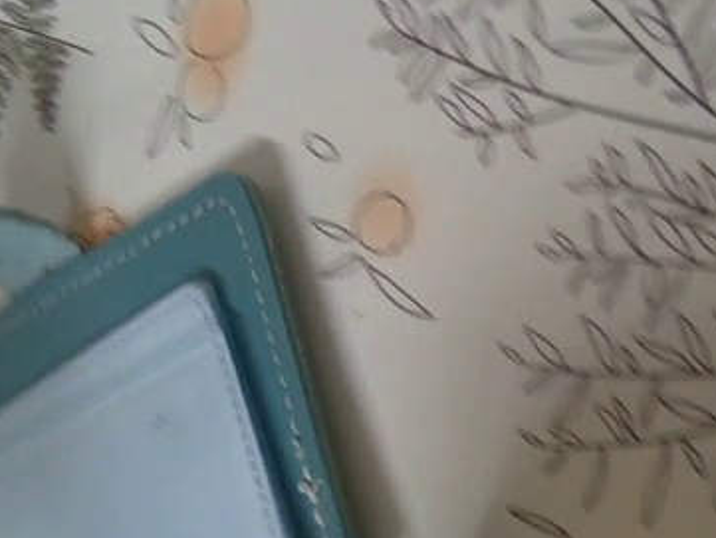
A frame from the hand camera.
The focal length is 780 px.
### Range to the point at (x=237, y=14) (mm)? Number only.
118

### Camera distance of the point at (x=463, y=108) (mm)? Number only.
96

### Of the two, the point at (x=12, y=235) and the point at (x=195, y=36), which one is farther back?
point at (x=12, y=235)

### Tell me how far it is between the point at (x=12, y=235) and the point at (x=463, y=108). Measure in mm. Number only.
93

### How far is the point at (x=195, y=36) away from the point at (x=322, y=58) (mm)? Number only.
25

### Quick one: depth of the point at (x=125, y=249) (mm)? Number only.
129

